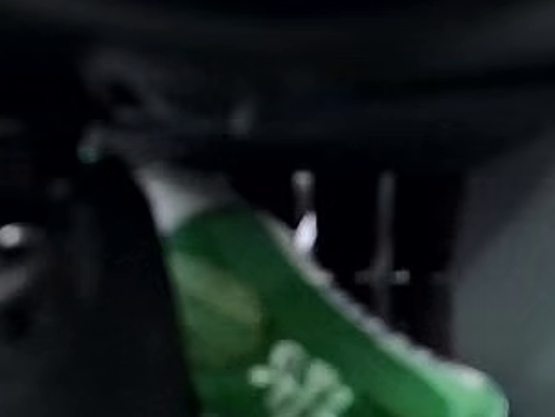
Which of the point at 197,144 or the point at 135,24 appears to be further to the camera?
the point at 197,144

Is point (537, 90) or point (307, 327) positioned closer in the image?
point (537, 90)

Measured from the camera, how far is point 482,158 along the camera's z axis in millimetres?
73

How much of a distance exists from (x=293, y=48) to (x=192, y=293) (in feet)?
0.146

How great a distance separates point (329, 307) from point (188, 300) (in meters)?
0.021

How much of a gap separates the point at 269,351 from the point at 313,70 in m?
0.045

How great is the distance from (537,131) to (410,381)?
0.038 m

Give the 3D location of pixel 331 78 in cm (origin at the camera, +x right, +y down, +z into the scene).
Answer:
(0.5, -1.2, 5.5)

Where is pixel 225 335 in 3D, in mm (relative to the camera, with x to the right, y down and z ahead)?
(-8, 19, 83)

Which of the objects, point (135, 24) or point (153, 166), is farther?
point (153, 166)

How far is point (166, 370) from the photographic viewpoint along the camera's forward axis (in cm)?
6.4

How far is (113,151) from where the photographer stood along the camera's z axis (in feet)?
0.233

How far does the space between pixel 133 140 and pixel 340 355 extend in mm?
41

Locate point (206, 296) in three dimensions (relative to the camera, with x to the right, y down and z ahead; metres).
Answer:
(-0.011, 0.013, 0.084)

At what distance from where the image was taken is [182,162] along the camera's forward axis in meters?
0.091

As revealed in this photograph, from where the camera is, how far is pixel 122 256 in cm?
5.8

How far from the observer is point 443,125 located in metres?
0.064

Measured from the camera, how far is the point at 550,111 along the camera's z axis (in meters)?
0.061

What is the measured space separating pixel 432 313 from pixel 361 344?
0.046 m

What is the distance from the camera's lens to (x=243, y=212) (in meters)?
0.095

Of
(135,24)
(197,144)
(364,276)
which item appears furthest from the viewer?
(364,276)

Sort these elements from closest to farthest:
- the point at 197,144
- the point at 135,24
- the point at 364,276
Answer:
the point at 135,24, the point at 197,144, the point at 364,276

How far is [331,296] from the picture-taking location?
0.282ft
